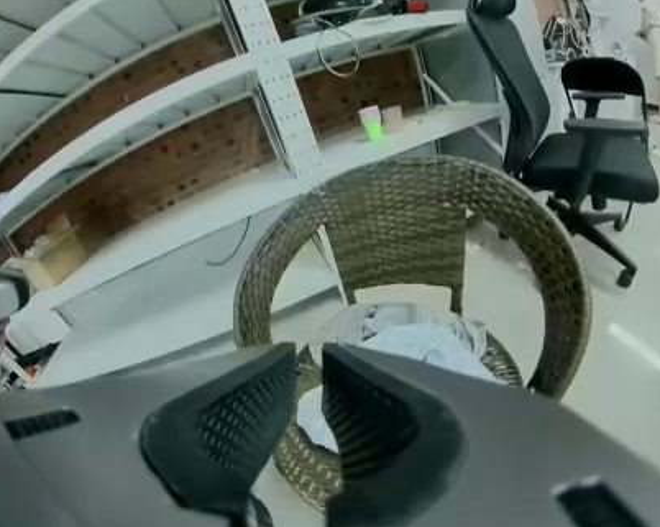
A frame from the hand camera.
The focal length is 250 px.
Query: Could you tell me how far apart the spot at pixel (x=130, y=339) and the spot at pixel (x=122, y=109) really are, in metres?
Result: 1.24
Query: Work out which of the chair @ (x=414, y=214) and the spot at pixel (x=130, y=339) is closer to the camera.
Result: chair @ (x=414, y=214)
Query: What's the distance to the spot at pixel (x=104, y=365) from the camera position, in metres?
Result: 0.93
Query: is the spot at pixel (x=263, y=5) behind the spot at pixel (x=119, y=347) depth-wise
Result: Nope
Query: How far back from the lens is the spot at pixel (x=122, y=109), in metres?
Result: 0.91
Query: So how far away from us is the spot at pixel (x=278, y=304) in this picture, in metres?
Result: 1.03
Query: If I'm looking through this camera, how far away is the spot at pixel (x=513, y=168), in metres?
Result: 0.82
